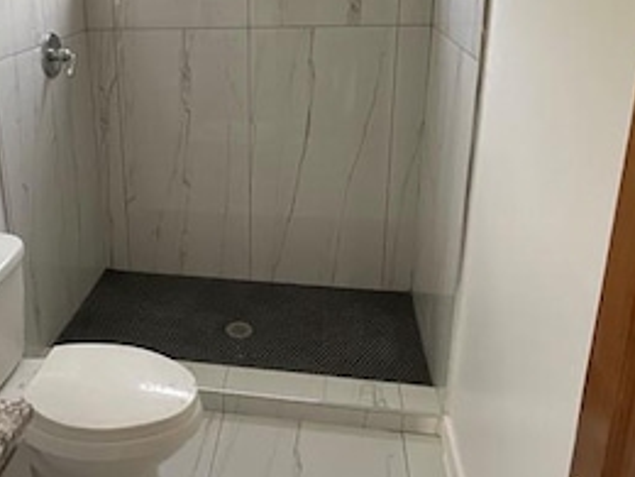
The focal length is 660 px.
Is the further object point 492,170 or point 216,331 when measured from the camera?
point 216,331

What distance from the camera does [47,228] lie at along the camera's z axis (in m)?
2.27

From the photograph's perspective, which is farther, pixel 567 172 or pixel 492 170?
pixel 492 170

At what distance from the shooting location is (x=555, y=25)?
125cm

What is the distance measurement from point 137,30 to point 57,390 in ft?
4.95

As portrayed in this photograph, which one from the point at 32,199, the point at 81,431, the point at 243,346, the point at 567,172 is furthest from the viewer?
the point at 243,346

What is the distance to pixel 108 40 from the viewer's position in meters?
2.50

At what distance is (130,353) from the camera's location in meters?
1.76

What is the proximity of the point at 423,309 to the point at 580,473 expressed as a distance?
6.00 ft

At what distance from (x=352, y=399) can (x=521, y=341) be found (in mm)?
964

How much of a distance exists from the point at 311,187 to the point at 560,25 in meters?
1.63

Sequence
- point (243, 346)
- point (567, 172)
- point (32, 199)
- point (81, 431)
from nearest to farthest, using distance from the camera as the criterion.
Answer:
point (567, 172) < point (81, 431) < point (32, 199) < point (243, 346)

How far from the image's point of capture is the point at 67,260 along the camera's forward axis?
2480mm

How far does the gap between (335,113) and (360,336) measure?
0.87 m

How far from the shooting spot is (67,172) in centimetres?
241

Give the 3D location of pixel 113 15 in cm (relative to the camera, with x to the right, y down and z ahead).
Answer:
(-83, -90, 246)

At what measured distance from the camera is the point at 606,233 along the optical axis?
105 centimetres

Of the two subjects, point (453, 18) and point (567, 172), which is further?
point (453, 18)

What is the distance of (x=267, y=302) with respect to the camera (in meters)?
2.86

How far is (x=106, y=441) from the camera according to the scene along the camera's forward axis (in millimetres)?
1514

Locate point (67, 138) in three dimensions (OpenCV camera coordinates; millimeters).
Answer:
(-979, -388, 2385)

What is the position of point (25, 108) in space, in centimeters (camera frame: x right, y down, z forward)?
(-98, -43, 201)

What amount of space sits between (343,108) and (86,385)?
58.7 inches
